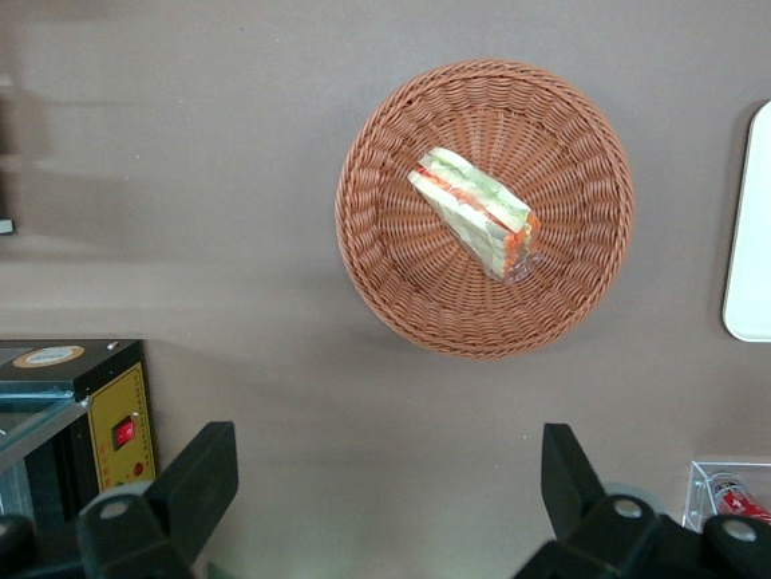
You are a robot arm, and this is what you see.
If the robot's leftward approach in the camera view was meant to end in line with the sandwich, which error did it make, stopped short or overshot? overshot
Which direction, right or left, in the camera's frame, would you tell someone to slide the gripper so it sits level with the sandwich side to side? right
